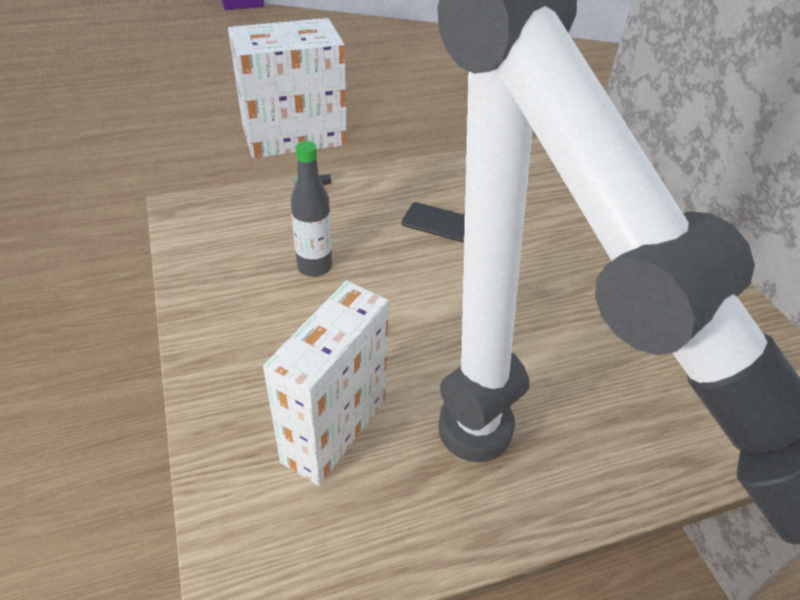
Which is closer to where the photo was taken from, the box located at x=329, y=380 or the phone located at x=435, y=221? the box
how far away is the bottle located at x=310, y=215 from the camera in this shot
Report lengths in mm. 976mm
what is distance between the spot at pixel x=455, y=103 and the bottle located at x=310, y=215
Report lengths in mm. 1929mm
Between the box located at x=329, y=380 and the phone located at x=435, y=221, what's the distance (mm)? 548mm
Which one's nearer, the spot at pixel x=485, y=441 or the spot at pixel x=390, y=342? the spot at pixel x=485, y=441
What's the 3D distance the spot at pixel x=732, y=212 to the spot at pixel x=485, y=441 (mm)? 646mm
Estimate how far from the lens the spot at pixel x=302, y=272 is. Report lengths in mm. 1069mm
